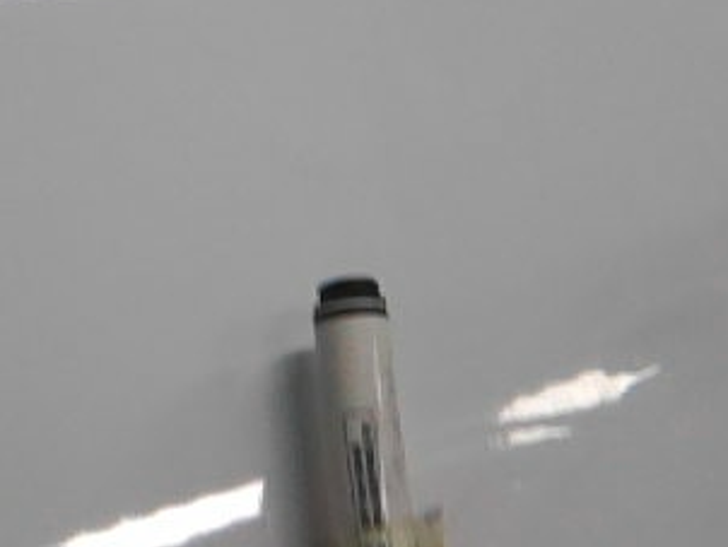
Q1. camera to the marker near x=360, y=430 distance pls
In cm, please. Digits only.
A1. 22.7

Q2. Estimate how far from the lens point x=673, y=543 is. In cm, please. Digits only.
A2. 27.2

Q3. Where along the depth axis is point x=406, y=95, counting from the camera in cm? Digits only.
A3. 27.6

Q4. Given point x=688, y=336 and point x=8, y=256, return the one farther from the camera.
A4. point x=688, y=336

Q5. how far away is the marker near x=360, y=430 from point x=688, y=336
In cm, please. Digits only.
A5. 10.0

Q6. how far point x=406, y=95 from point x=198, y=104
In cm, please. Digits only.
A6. 5.0

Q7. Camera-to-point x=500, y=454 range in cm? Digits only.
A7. 26.1

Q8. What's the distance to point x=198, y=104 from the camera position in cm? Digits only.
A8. 25.5

